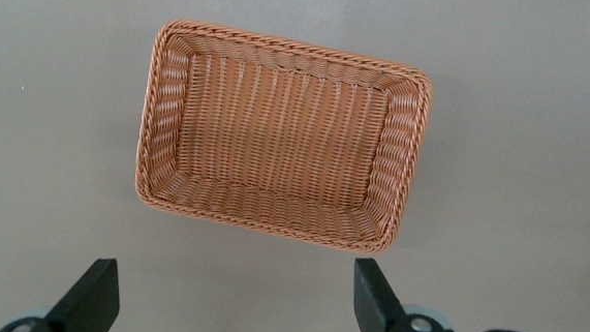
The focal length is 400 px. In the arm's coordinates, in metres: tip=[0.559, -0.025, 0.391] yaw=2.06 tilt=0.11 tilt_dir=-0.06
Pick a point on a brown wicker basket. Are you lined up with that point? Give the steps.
Brown wicker basket: at (272, 134)
Going straight down, the gripper lands at: (272, 109)
Gap right in the image ≈ 0.000 m
Gap up in the image ≈ -0.035 m
Image right, in the arm's axes = (cos(yaw), sin(yaw)) = (cos(2.06), sin(2.06)) = (-0.470, 0.883)
Image up, in the arm's axes = (-sin(yaw), cos(yaw)) = (-0.883, -0.470)
Move = gap right × image right + gap up × image up = 0.000 × (-0.470, 0.883) + (-0.035) × (-0.883, -0.470) = (0.031, 0.016) m
Target = tip + move = (0.559, -0.025) + (0.031, 0.016) = (0.590, -0.009) m
Length of the move = √(0.031² + 0.016²) = 0.035 m
Lined up (within 0.02 m)? 0.035 ≥ 0.02, so no
